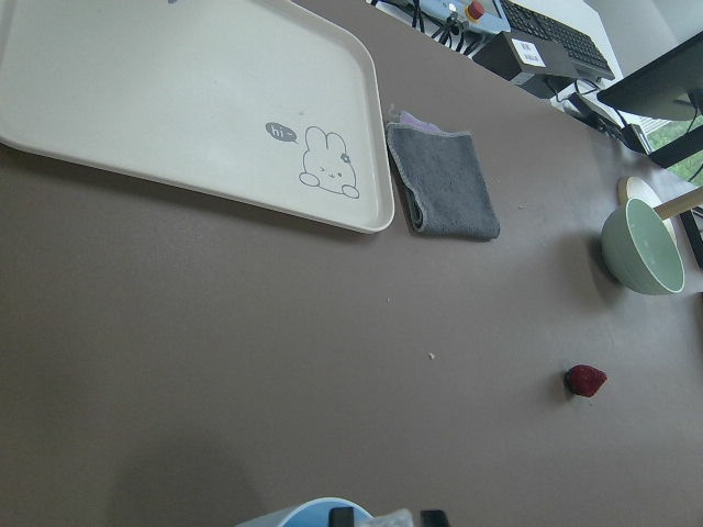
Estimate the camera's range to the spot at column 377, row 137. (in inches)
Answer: 19 inches
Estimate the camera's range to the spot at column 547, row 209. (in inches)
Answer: 25 inches
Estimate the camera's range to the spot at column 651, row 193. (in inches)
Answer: 34 inches
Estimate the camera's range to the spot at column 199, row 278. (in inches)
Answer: 13 inches
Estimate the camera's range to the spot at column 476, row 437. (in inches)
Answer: 16 inches
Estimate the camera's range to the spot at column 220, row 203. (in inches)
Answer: 14 inches
